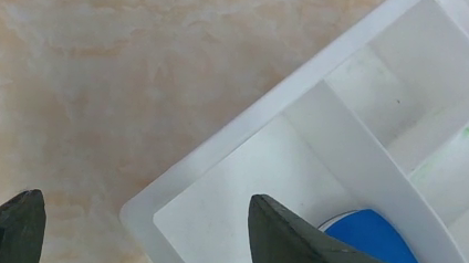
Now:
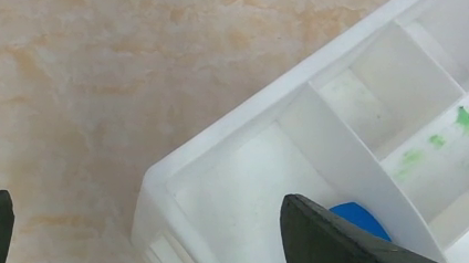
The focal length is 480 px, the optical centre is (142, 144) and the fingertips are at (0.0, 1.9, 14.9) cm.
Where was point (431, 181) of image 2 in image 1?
[455, 176]
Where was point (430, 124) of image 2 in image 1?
[466, 120]
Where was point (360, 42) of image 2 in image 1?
[388, 25]
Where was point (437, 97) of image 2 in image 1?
out of view
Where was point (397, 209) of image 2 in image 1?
[417, 216]
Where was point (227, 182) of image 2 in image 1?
[224, 185]
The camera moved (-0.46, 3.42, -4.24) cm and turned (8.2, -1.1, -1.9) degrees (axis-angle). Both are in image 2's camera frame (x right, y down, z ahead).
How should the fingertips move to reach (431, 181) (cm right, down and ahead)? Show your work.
Same point in image 1: (455, 176)
Lens distortion: small
Without the rotation = (455, 176) rotated by (-8.2, 1.1, 1.9) degrees = (473, 258)
Disparity in y = 258 − 181 = 77 px
Pixels from centre = 258 − 144 = 114 px
Depth = (focal length × move down − pixels from centre × move ahead) ÷ disparity = (480 × 3.42 − 114 × (-4.24)) ÷ 77 = (1641.6 − (-483.36)) ÷ 77 = 2124.96 ÷ 77 = 27.6 cm
Right of the camera ≈ 16.9 cm
Down from the camera ≈ 2.1 cm
Offset = (right, down, depth) − fingertips = (16.9, 2.1, 27.6) − (0.0, 1.9, 14.9) = (16.9, 0.2, 12.7) cm
Would the fingertips close on that exact spot? no
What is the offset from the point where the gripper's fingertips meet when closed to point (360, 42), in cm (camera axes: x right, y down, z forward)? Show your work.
Same point in image 1: (388, 25)
Lens distortion: small
Without the rotation = (388, 25) rotated by (-8.2, 1.1, 1.9) degrees = (396, 103)
Disparity in y = 103 − 42 = 61 px
Pixels from centre = 103 − 144 = -41 px
Depth = (focal length × move down − pixels from centre × move ahead) ÷ disparity = (480 × 3.42 − (-41) × (-4.24)) ÷ 61 = (1641.6 − 173.84) ÷ 61 = 1467.76 ÷ 61 = 24.1 cm
Right of the camera = (x − centre x) × depth ÷ focal length = (360 − 142) × 24.1 ÷ 480 = 10.9 cm
Down from the camera = (y − centre y) × depth ÷ focal length = (42 − 144) × 24.1 ÷ 480 = -5.1 cm
Offset = (right, down, depth) − fingertips = (10.9, -5.1, 24.1) − (0.0, 1.9, 14.9) = (10.9, -7.0, 9.2) cm
Would the fingertips close on that exact spot? no
